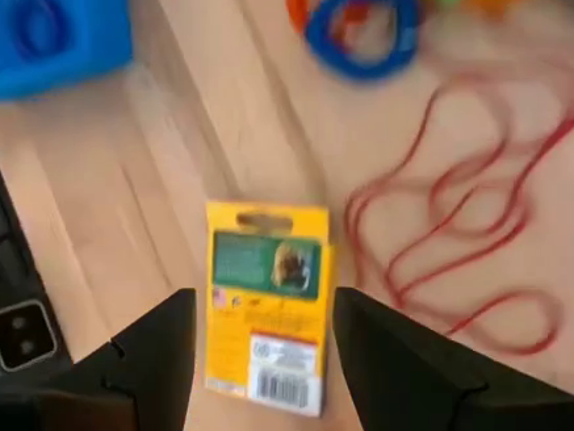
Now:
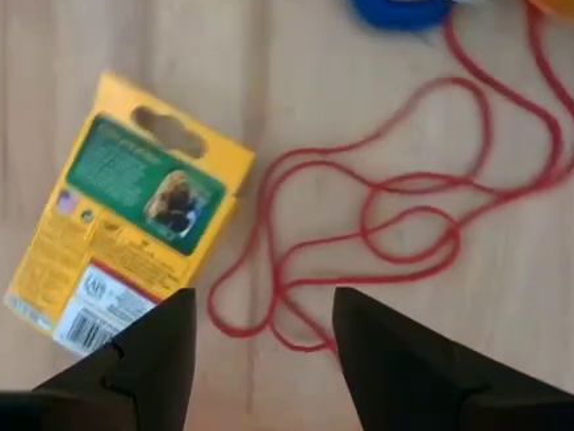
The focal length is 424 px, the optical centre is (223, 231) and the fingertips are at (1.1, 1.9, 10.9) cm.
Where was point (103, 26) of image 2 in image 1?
[194, 174]
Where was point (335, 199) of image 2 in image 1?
[406, 211]
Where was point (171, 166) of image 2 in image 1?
[276, 242]
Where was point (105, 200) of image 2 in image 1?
[243, 285]
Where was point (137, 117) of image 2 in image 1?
[240, 220]
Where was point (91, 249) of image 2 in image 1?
[247, 323]
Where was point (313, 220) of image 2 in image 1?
[398, 233]
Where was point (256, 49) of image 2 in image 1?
[296, 138]
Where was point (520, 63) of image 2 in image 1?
[495, 44]
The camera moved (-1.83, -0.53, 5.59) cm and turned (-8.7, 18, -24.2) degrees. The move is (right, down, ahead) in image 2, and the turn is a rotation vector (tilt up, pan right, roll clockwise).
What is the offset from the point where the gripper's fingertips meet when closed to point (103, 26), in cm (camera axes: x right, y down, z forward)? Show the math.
Same point in image 1: (194, 174)
Lens distortion: small
Without the rotation = (194, 174) rotated by (8.7, -18, 24.2) degrees = (97, 65)
Shift in y = 65 - 26 = 39 px
Pixels from centre = 65 - 231 = -166 px
Depth = (focal length * move down - pixels from centre * move ahead) / shift = (424 * (-0.53) - (-166) * 5.59) / 39 = (-224.72 - (-927.94)) / 39 = 703.22 / 39 = 18.0 cm
Right of the camera = (x - centre x) * depth / focal length = (103 - 223) * 18.0 / 424 = -5.1 cm
Down from the camera = (y - centre y) * depth / focal length = (26 - 231) * 18.0 / 424 = -8.7 cm
From the fingertips = (right, down, depth) - fingertips = (-5.1, -8.7, 18.0) - (1.1, 1.9, 10.9) = (-6.2, -10.6, 7.1) cm
Between the fingers? no
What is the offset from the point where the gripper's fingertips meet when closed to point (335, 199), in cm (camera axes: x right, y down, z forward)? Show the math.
Same point in image 1: (406, 211)
Lens distortion: small
Without the rotation = (406, 211) rotated by (8.7, -18, 24.2) degrees = (272, 196)
Shift in x = 272 - 335 = -63 px
Pixels from centre = 272 - 223 = 49 px
Depth = (focal length * move right - pixels from centre * move ahead) / shift = (424 * (-1.83) - 49 * 5.59) / (-63) = (-775.92 - 273.91) / (-63) = -1049.83 / (-63) = 16.7 cm
Right of the camera = (x - centre x) * depth / focal length = (335 - 223) * 16.7 / 424 = 4.4 cm
Down from the camera = (y - centre y) * depth / focal length = (199 - 231) * 16.7 / 424 = -1.3 cm
From the fingertips = (right, down, depth) - fingertips = (4.4, -1.3, 16.7) - (1.1, 1.9, 10.9) = (3.3, -3.2, 5.8) cm
Between the fingers? no
